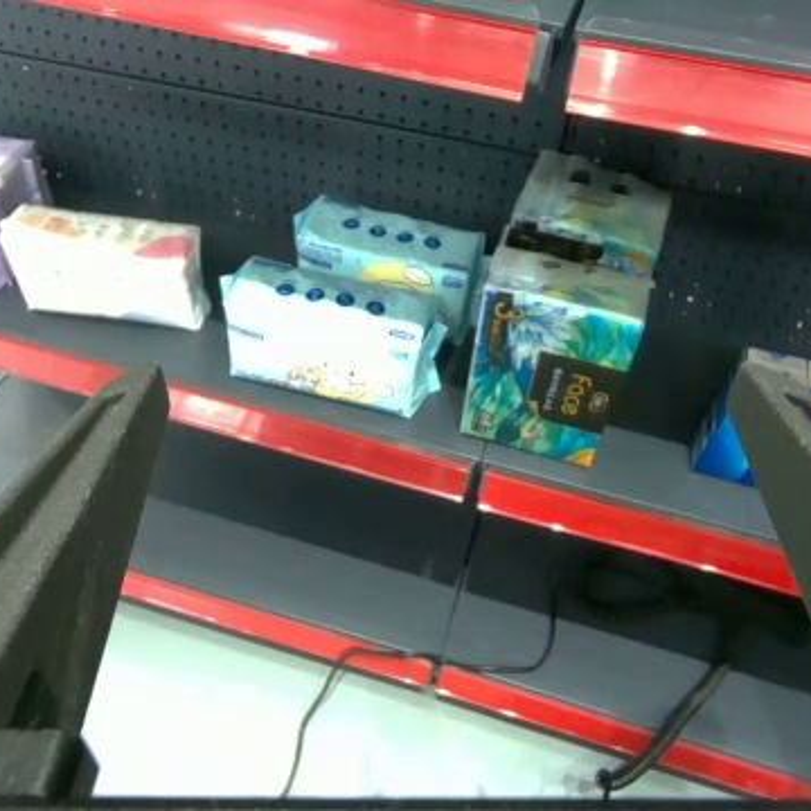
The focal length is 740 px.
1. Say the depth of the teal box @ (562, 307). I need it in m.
0.588 metres
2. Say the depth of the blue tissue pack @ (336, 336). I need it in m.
0.698 metres
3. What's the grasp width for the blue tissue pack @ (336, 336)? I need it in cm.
11.6 centimetres
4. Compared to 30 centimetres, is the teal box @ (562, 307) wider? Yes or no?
no
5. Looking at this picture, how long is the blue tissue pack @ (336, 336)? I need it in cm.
20.5 centimetres
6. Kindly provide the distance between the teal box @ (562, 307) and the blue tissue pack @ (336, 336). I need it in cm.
22.0 centimetres
